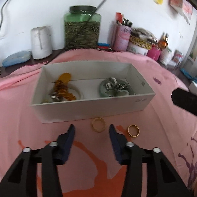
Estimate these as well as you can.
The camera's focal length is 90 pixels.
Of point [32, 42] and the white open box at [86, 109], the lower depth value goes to the white open box at [86, 109].
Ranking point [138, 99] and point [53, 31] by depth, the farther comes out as point [53, 31].
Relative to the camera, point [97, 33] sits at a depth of 246 mm.
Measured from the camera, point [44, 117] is 112 mm away.
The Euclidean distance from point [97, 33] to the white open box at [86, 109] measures 255 mm.
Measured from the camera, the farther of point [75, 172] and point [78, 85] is point [78, 85].
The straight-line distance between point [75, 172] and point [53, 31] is 406 mm.
